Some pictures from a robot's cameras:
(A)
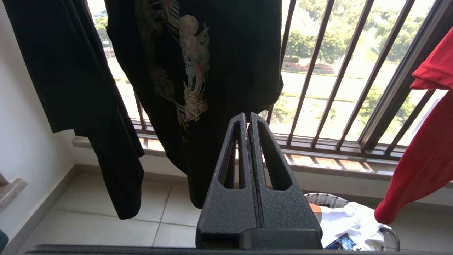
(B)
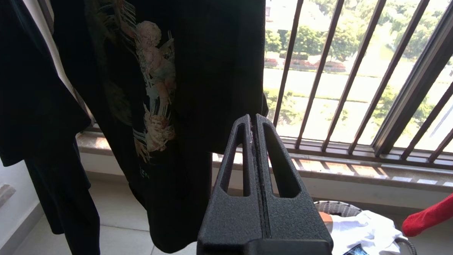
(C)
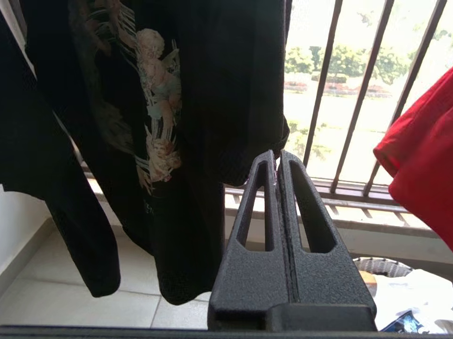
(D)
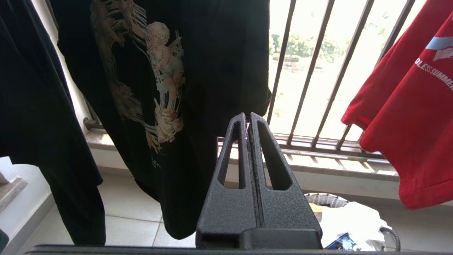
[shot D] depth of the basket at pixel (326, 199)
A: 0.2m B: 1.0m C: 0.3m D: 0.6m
B
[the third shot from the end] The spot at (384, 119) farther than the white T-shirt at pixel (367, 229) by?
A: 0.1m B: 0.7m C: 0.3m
C
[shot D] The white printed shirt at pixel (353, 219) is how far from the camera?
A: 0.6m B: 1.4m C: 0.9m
C
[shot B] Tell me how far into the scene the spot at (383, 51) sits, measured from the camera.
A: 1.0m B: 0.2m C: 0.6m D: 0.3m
A
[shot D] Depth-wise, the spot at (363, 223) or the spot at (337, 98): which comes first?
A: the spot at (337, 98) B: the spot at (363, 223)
B
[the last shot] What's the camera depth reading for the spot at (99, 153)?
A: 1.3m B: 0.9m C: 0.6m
A
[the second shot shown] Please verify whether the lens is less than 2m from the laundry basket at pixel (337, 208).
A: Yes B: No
A
